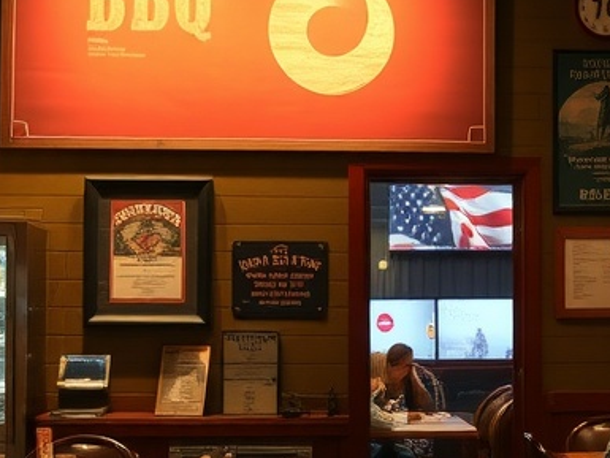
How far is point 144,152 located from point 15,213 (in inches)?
29.4

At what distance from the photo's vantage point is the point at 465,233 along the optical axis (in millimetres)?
14298

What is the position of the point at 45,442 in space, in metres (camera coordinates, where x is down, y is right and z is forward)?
(0.89, -1.07, 6.66)

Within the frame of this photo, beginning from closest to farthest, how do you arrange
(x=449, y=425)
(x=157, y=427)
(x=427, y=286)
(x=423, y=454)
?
1. (x=157, y=427)
2. (x=449, y=425)
3. (x=423, y=454)
4. (x=427, y=286)

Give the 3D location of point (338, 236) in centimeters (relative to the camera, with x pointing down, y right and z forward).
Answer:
(4, 18, 850)

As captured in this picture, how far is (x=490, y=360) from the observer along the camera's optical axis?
1411 centimetres

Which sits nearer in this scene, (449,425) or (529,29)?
(529,29)

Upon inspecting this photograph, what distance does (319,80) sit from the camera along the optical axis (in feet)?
27.8

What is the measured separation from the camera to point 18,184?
8514 mm

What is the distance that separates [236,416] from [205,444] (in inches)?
8.6

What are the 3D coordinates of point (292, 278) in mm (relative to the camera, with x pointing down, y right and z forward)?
(265, -65, 8459)

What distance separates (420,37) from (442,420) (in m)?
3.05

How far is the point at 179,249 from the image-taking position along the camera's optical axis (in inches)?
333

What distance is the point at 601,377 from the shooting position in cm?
848

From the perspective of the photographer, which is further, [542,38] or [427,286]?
[427,286]

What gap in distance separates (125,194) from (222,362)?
1.03 m

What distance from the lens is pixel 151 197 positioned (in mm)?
8486

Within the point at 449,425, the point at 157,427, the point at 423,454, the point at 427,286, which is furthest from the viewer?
the point at 427,286

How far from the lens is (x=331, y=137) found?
8.44 m

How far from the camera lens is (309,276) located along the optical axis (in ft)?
27.7

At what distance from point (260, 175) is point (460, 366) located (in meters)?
5.92

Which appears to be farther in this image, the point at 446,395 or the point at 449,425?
the point at 446,395

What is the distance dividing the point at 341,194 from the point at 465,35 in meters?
1.10
